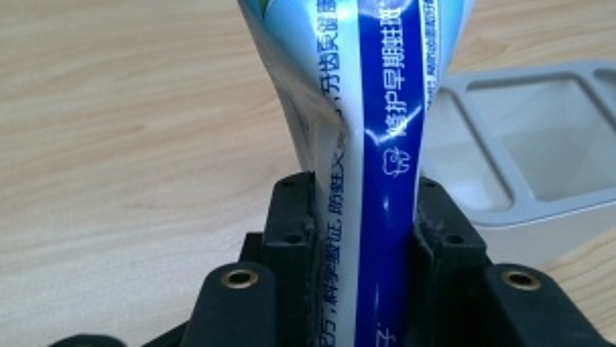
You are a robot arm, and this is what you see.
[request] Between the spot at pixel (472, 210) and the spot at pixel (393, 279), which is nearer the lens? Answer in JSON.
[reply] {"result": "spot at pixel (393, 279)"}
[request] Between the spot at pixel (94, 285) and the tube at (368, 94), which is nearer the lens? Answer in JSON.
[reply] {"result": "tube at (368, 94)"}
[request] Between the spot at pixel (373, 234) and the spot at pixel (49, 1), which is nearer the lens? Answer in JSON.
[reply] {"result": "spot at pixel (373, 234)"}
[request] Between the spot at pixel (606, 141) and the spot at pixel (1, 155), which is nearer the lens? Answer in JSON.
[reply] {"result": "spot at pixel (606, 141)"}
[request] The tube at (368, 94) is how far from the spot at pixel (393, 279)? Report lengths in meters. Answer in JSON.
[reply] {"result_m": 0.034}
[request] how far is the spot at pixel (606, 141) from the spot at pixel (472, 210) in real life
Report lengths in meters. Answer in JSON.
[reply] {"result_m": 0.101}
